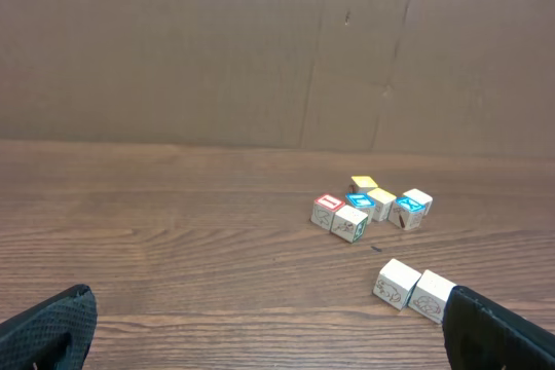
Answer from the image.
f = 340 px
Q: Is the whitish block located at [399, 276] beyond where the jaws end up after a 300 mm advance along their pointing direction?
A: No.
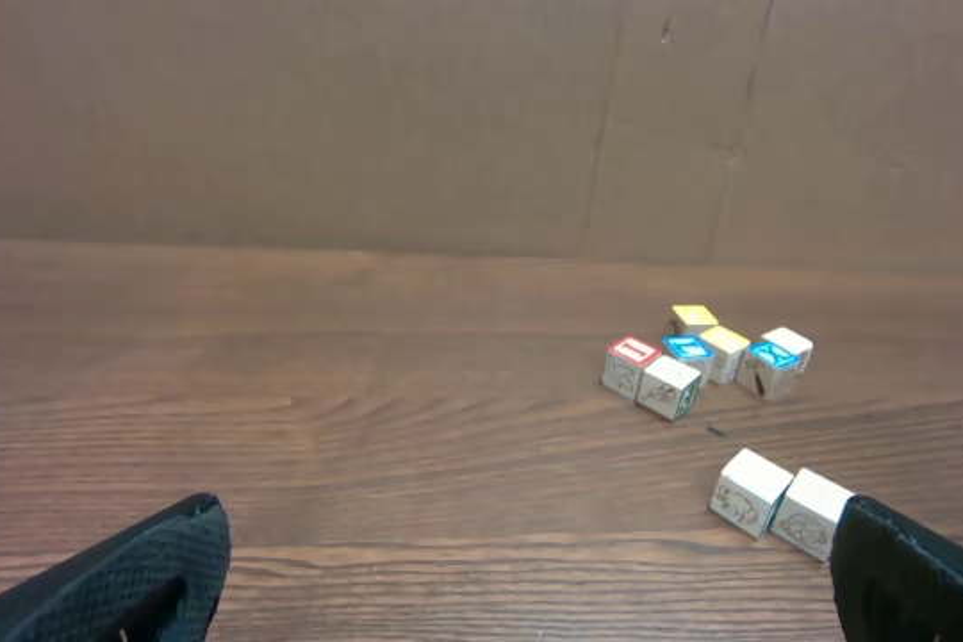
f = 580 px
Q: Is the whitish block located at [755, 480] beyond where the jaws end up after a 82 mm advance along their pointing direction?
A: Yes.
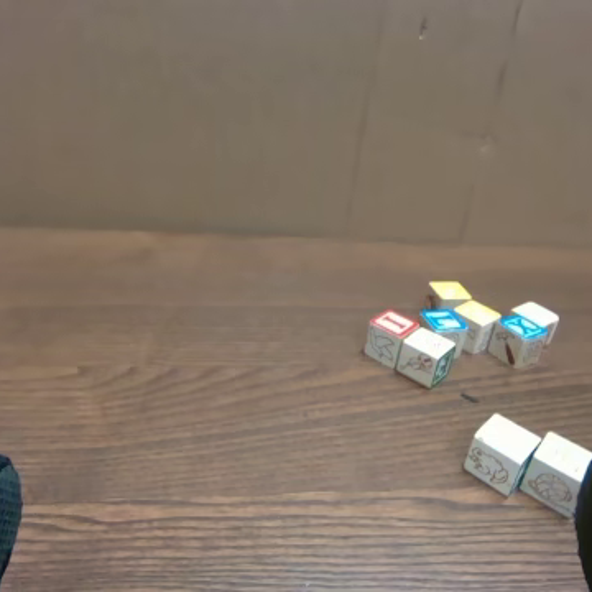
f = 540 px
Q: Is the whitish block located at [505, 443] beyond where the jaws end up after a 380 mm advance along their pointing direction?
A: No.
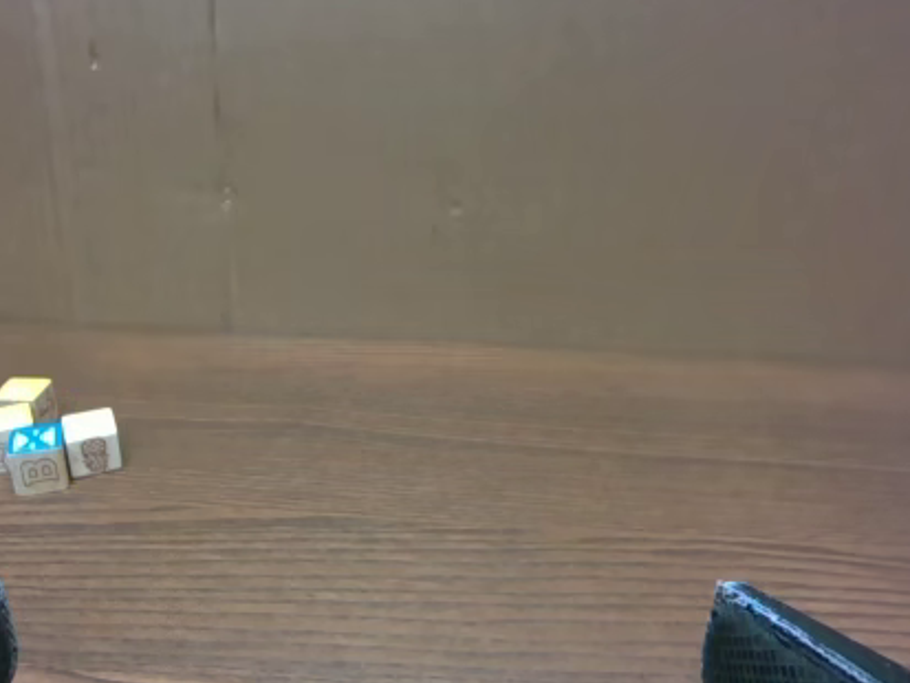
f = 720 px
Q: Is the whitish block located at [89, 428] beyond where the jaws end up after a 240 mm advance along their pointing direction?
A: Yes.
